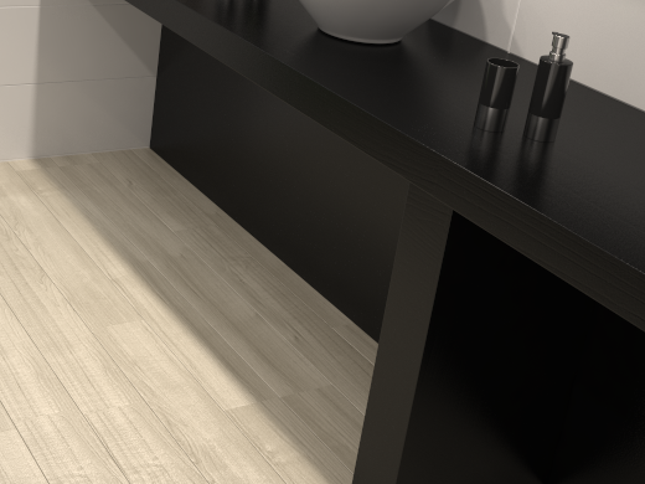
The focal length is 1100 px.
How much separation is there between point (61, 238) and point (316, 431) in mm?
1115

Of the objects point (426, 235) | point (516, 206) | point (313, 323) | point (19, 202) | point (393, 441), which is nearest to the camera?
point (516, 206)

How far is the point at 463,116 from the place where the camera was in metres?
2.26

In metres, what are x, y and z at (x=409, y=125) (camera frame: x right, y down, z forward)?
(0.17, -0.23, 2.16)

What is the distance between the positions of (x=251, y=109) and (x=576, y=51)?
1.18 metres

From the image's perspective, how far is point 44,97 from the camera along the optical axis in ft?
12.3

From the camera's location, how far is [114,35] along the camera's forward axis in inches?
149

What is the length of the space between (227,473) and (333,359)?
58 cm

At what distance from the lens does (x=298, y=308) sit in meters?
3.18

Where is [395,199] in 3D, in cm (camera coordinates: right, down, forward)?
(19, -11, 293)

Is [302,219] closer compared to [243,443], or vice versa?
[243,443]

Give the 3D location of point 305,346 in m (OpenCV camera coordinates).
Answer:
(-0.05, 0.28, 3.00)

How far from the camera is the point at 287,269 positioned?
3.38m

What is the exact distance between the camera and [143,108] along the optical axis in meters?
4.00

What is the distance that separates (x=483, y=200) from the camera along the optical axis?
77.4 inches

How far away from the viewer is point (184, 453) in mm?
2511

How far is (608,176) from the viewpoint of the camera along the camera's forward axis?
2063 mm

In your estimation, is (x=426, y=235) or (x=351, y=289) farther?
(x=351, y=289)

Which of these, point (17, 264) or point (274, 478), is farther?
point (17, 264)

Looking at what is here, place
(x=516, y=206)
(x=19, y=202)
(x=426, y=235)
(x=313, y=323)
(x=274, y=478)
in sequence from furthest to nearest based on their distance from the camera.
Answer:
(x=19, y=202), (x=313, y=323), (x=274, y=478), (x=426, y=235), (x=516, y=206)

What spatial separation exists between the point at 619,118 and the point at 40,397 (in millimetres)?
1458

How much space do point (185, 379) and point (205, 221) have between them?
3.02 ft

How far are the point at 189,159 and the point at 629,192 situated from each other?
2.11 m
